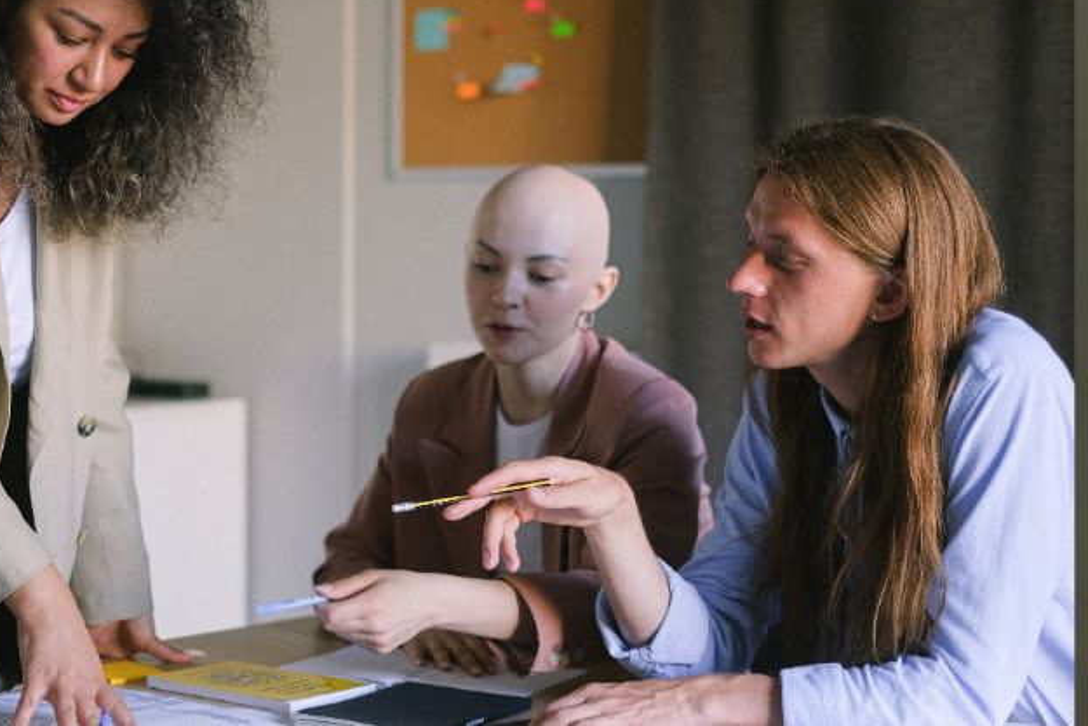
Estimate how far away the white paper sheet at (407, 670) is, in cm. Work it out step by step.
Edge pixels: (284, 666), (583, 672)
Physical size ≈ 31.4 cm
Size in pixels = √((583 − 284)² + (672 − 666)²) = 299 px
Focal length ≈ 1680 px
Distance = focal length × physical size ÷ size in pixels = 1680 × 31.4 ÷ 299 = 176.4 cm
